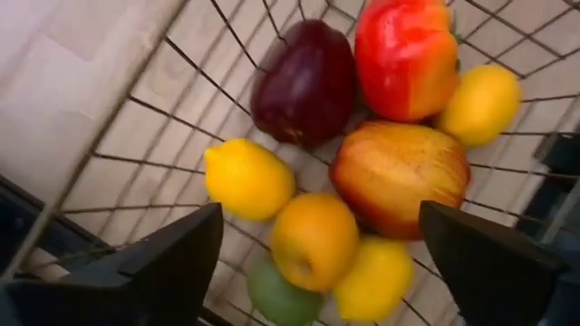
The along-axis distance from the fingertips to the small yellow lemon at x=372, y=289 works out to 5.4 centimeters.
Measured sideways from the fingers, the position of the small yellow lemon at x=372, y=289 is 4.1 centimeters to the right.
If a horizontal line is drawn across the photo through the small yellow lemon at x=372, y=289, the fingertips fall above it.
